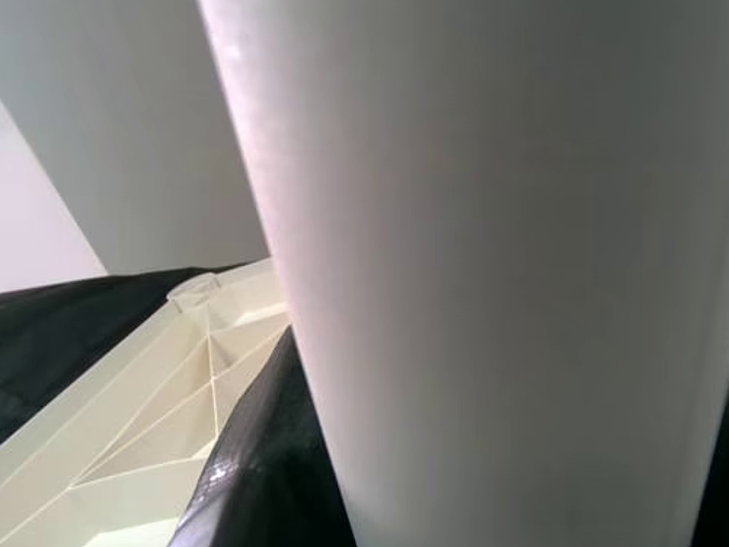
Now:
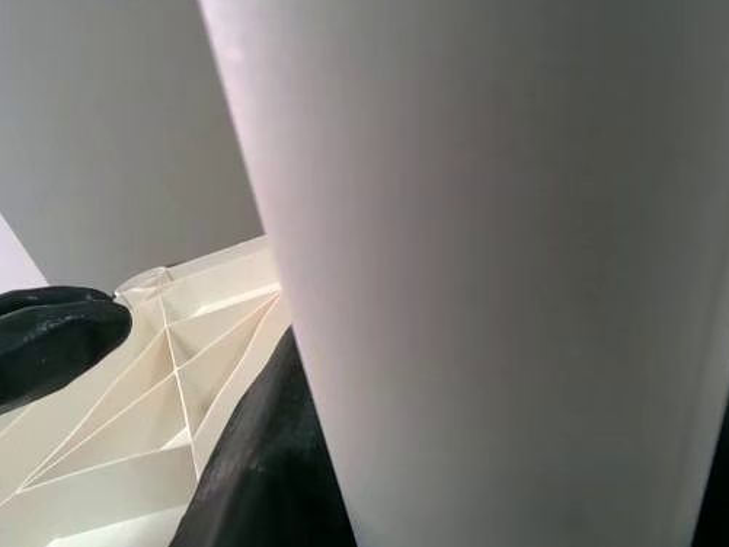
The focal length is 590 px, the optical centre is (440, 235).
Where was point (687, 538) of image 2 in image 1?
on the gripper
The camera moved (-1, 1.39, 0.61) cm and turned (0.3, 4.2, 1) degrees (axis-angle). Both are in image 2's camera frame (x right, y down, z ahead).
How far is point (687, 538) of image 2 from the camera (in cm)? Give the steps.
In image 1: it moves with the camera, so can't triangulate
Depth by eye ≈ 6.3 cm
